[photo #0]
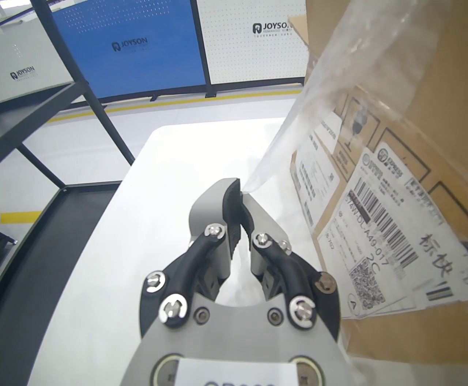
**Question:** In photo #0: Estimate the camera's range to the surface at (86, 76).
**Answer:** 2035 millimeters

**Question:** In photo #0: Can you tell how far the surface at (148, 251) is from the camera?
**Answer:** 218 millimeters

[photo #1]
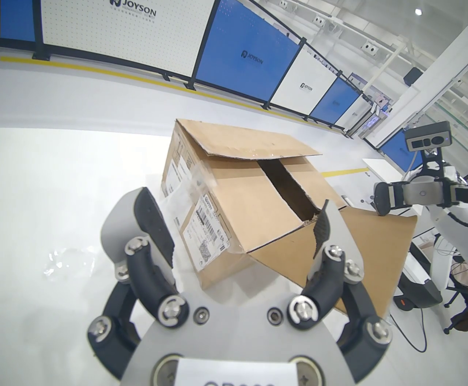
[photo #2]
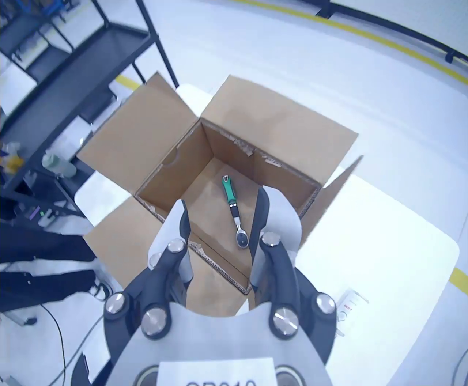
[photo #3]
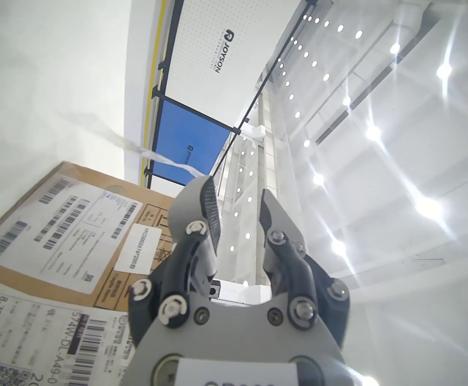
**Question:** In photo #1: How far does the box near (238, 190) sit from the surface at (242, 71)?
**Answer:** 3006 millimeters

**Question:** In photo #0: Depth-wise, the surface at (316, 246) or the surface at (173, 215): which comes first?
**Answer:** the surface at (316, 246)

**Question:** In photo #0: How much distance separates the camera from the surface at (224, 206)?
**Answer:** 104 millimeters

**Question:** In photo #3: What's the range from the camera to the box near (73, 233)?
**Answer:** 157 millimeters

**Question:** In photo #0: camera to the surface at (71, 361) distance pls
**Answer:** 147 millimeters

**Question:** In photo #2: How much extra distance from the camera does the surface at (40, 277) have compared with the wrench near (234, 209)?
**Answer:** 279 millimeters

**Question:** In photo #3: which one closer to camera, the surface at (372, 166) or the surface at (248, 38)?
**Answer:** the surface at (248, 38)

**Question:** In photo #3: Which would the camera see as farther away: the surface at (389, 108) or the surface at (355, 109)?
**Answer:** the surface at (355, 109)

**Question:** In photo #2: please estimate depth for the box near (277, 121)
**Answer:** 362 millimeters

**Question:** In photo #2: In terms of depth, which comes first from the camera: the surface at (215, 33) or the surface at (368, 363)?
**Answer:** the surface at (368, 363)

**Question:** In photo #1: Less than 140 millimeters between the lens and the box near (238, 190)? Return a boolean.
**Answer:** false

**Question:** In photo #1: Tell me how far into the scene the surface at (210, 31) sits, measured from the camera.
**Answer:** 2021 millimeters

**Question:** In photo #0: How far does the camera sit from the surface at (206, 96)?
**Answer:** 2314 millimeters

